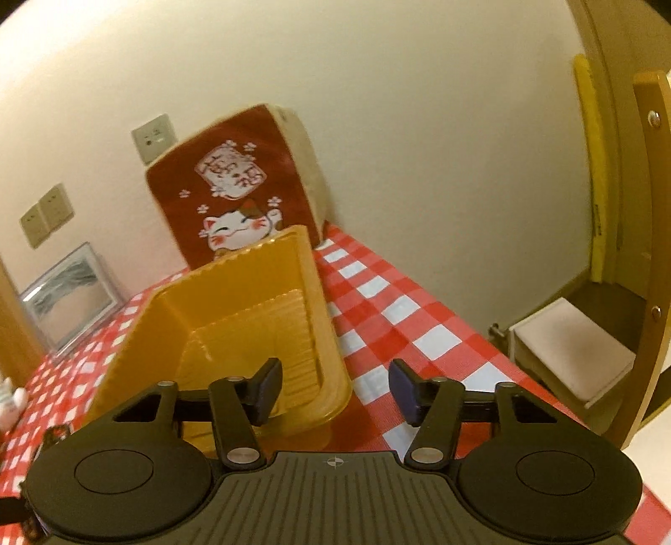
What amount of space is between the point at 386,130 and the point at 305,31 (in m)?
0.309

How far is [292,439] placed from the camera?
0.404ft

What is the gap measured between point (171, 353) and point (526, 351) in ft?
2.578

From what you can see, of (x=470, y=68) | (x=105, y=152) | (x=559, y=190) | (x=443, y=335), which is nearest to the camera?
(x=443, y=335)

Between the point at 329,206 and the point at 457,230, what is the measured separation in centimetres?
39.0

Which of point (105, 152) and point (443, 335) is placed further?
point (105, 152)

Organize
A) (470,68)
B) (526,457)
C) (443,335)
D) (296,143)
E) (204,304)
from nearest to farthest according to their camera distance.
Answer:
(526,457) → (443,335) → (204,304) → (296,143) → (470,68)

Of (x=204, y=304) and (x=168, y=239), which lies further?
(x=168, y=239)

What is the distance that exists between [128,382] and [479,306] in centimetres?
102.8

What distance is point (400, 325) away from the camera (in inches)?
9.84

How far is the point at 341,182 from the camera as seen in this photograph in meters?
0.695

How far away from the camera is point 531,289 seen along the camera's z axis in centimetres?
106.1

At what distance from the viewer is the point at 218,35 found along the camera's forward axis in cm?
46.9

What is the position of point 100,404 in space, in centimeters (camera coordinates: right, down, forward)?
(-16.3, 7.9, 16.1)

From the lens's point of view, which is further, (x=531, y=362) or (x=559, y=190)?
(x=559, y=190)

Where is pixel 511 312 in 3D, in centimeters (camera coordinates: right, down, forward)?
(67.5, 8.8, 107.2)

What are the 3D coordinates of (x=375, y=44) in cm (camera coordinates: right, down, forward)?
(9.4, -58.2, 56.9)

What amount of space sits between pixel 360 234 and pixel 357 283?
0.453 meters

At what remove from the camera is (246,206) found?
431mm

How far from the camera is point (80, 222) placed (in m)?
0.530

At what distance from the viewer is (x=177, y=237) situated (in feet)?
1.503

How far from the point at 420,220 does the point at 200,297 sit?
621 millimetres

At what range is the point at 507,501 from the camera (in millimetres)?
39
